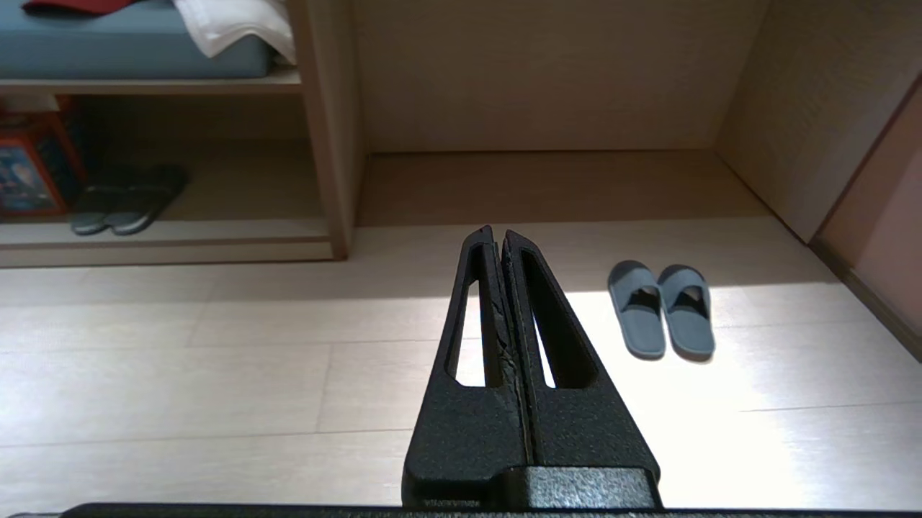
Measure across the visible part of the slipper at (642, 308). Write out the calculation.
Physical size: about 9.7 cm
Opposite edges: (617, 316), (660, 303)
Size in the image = sqrt((660 - 617)^2 + (316 - 303)^2) = 45 px
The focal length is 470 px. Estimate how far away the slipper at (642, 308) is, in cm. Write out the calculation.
Distance = focal length * physical size / size in the image = 470 * 9.7 / 45 = 101.3 cm
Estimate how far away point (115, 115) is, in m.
1.334
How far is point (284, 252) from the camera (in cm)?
110.0
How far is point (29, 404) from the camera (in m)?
0.816
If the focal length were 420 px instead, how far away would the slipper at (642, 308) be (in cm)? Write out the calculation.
Distance = focal length * physical size / size in the image = 420 * 9.7 / 45 = 90.5 cm
